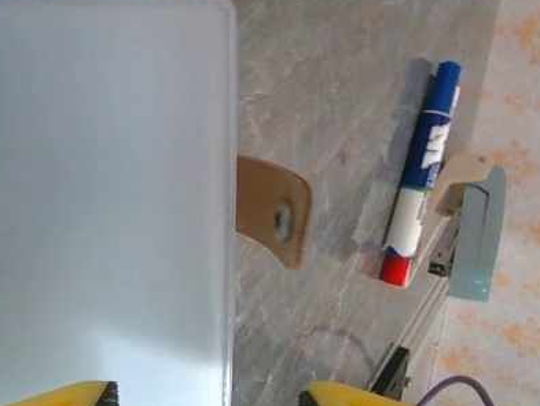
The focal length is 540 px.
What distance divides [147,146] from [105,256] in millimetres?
25

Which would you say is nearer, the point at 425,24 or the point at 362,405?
the point at 362,405

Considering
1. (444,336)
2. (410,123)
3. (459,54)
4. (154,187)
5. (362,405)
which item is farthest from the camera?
(444,336)

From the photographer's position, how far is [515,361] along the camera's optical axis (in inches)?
27.22

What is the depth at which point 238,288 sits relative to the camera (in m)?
0.200

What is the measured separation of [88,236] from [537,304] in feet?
2.152

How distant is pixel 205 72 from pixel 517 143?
1.832 ft

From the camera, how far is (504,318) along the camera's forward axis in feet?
2.234

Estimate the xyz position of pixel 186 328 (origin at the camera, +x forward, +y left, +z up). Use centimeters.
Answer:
(13.2, 2.1, -3.1)

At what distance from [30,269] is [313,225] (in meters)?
0.167

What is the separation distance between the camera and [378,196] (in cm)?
33.2

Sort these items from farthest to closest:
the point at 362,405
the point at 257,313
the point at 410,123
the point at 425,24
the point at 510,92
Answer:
the point at 510,92
the point at 410,123
the point at 425,24
the point at 257,313
the point at 362,405

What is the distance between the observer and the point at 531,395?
2.284 feet

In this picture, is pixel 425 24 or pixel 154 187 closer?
pixel 154 187

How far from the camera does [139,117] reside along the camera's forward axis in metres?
0.107

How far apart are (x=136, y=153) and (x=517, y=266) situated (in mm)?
629

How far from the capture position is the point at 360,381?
41.9cm

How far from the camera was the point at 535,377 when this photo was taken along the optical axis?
2.256 ft

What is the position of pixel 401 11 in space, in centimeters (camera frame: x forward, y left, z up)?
(28.5, -6.6, 9.7)

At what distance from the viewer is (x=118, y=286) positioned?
0.377ft

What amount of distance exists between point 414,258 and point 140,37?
12.73 inches

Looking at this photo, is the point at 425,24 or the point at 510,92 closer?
the point at 425,24

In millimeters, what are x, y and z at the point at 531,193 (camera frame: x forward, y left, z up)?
(616, -278, 10)
